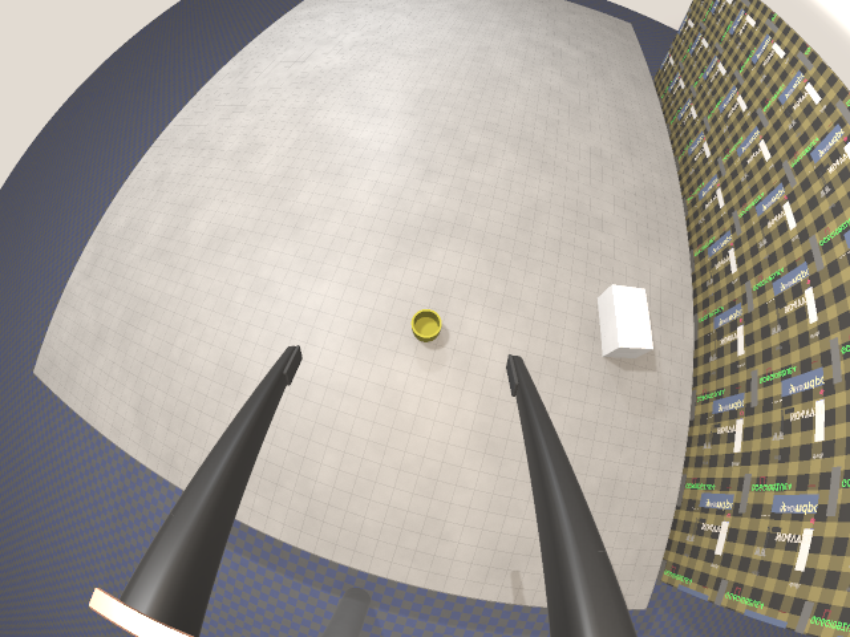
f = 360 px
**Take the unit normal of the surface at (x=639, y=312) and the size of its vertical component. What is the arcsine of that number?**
Roughly 90 degrees.

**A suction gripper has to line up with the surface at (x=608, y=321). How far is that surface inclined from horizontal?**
Roughly 90 degrees.

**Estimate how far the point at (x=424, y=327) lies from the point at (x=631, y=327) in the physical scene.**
Roughly 23.1 cm.

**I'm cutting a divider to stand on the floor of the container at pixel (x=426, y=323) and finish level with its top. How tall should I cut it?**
Roughly 1.7 cm.

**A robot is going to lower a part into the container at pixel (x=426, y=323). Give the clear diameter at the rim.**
Roughly 2.7 cm.

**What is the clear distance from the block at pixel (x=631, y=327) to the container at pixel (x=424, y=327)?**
Roughly 19.1 cm.

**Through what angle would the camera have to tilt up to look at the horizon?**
Roughly 70 degrees.

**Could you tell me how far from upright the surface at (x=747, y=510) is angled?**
Roughly 0 degrees.

